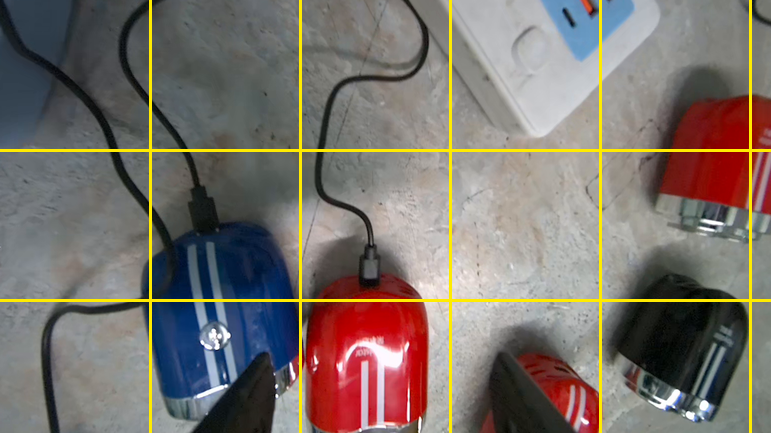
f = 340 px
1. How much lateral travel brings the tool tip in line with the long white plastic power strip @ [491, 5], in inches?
Right by 1.7 in
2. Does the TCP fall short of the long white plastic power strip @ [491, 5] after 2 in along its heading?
Yep
